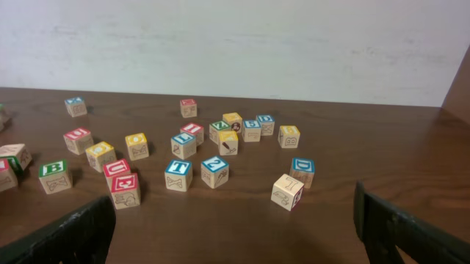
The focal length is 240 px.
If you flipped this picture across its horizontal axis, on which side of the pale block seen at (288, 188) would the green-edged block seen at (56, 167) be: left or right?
Left.

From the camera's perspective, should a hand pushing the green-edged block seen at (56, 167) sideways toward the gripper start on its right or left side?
Left.

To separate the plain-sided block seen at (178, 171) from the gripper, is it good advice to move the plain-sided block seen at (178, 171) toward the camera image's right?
No.

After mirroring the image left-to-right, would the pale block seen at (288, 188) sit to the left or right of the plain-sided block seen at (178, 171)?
Left.

